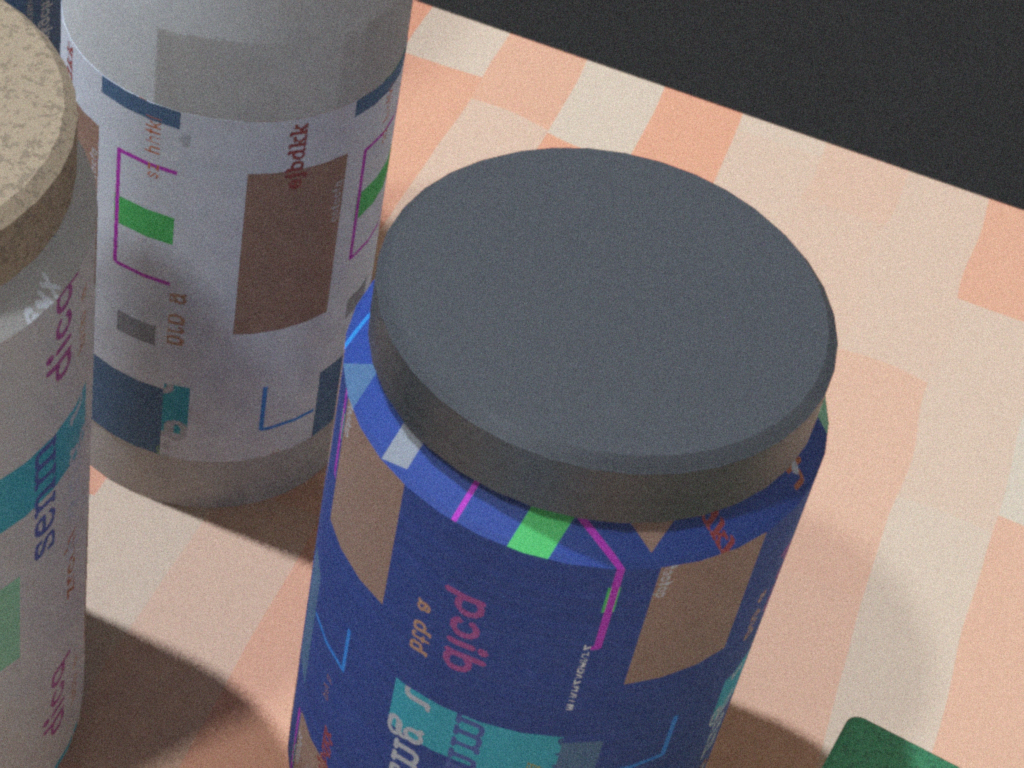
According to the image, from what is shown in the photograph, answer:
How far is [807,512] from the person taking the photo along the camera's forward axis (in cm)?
50.5

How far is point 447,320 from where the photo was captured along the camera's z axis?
1.099ft

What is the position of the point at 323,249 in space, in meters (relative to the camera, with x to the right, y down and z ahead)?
(-0.038, -0.027, 0.434)

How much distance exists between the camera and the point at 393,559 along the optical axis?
34.9 cm

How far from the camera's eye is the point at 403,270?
13.44 inches

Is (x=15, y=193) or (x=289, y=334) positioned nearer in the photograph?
(x=15, y=193)

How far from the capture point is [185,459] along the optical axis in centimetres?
46.6

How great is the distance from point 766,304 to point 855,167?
10.24 inches

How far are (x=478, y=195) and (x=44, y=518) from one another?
0.09 m

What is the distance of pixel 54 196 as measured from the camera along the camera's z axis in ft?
1.05

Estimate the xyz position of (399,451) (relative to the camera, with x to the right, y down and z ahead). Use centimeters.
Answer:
(-1.8, 1.1, 33.9)

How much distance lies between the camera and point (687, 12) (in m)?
1.96

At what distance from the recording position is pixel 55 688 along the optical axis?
39.8 cm

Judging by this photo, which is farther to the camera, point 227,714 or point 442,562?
point 227,714

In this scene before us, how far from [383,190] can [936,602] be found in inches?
6.20

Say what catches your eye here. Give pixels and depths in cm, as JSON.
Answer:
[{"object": "jar", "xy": [559, 470], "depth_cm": 32.2}]

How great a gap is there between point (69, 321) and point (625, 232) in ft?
0.30

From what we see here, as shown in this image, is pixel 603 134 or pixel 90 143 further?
pixel 603 134
